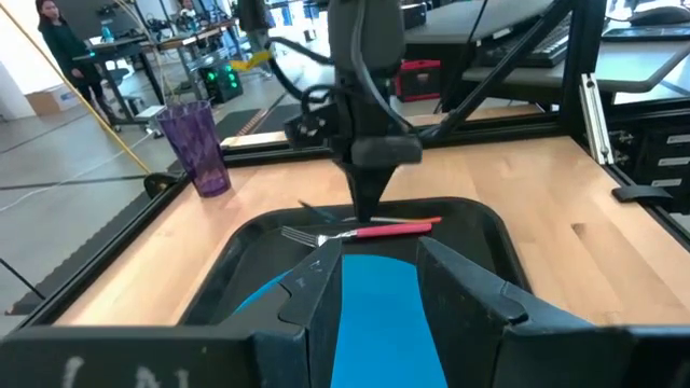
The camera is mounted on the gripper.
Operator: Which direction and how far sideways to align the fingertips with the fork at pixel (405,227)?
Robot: Right: 0.065 meters.
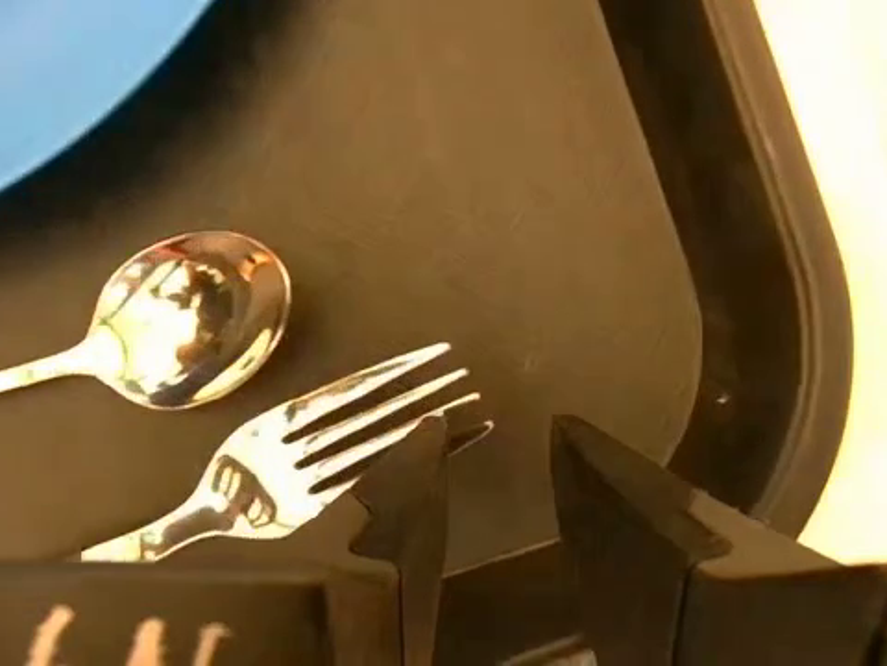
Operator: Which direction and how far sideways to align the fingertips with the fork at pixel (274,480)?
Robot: Left: 0.045 meters.
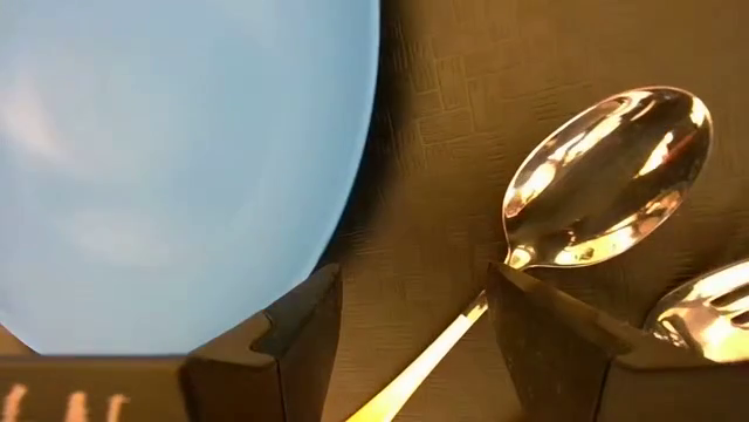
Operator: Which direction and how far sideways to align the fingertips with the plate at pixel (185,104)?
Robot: Left: 0.084 meters.
